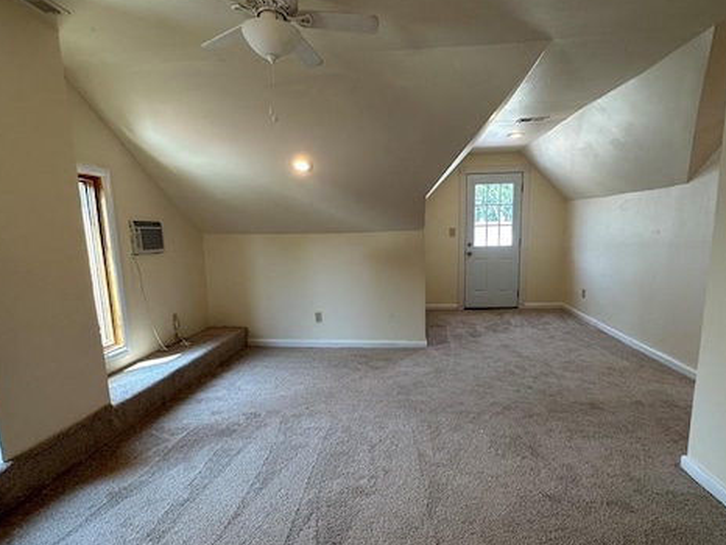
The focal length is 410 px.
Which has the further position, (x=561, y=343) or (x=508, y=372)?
(x=561, y=343)

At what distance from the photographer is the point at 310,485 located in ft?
6.39

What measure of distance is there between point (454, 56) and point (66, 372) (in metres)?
2.82

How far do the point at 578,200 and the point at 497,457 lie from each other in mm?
4473

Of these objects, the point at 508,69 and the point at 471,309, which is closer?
the point at 508,69

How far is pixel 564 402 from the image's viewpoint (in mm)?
2834

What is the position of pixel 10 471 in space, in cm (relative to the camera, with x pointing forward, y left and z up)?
(178, 159, -90)

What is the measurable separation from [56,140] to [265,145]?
1.41 m

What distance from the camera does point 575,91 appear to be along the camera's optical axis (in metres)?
3.30

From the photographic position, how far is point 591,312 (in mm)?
5131

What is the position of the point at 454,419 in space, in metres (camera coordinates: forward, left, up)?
(2.63, -0.60, -0.98)

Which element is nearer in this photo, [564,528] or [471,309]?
[564,528]

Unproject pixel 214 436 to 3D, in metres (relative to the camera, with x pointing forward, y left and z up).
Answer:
(2.46, 0.92, -1.03)

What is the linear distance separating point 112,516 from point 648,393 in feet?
11.4

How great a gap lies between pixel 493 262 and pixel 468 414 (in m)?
3.78

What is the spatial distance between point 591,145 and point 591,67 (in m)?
1.57

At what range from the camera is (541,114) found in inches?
155

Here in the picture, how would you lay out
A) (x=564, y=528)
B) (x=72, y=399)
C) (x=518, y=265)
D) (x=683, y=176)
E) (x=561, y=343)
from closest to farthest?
1. (x=564, y=528)
2. (x=72, y=399)
3. (x=683, y=176)
4. (x=561, y=343)
5. (x=518, y=265)

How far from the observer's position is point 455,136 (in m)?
3.15

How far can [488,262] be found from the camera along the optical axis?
20.0ft

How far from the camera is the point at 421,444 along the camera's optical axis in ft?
7.62

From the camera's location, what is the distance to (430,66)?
2.60 meters

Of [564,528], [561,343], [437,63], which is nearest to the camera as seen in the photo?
[564,528]
